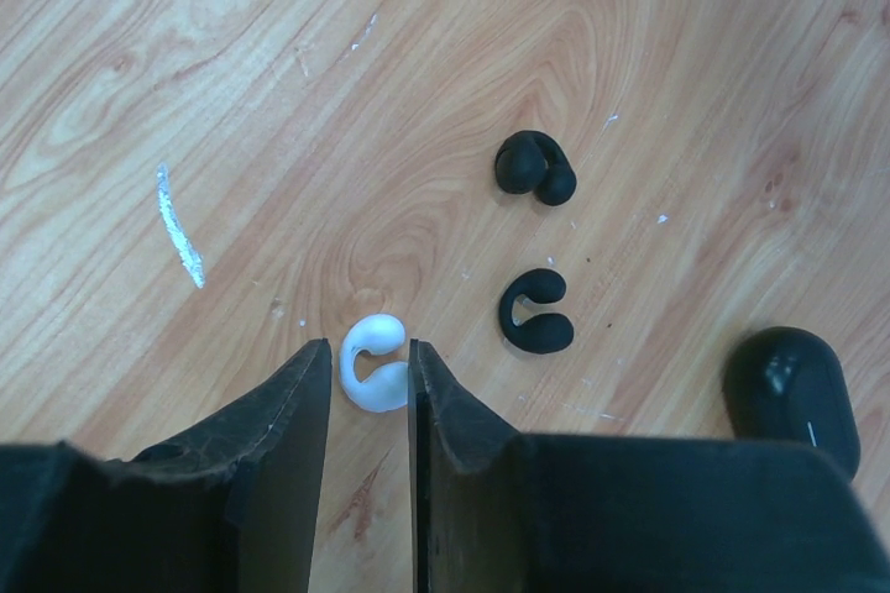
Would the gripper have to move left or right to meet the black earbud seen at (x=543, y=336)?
Should be right.
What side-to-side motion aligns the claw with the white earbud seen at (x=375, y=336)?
Roughly 0.004 metres to the right.
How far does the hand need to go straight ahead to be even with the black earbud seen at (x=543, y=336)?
Around 0.015 metres to go.
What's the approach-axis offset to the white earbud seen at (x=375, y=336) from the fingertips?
I'd say 0.011 metres.
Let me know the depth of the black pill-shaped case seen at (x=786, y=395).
0.181 metres or so.
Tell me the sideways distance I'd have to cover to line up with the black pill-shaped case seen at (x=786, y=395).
Something like 0.145 metres to the right.
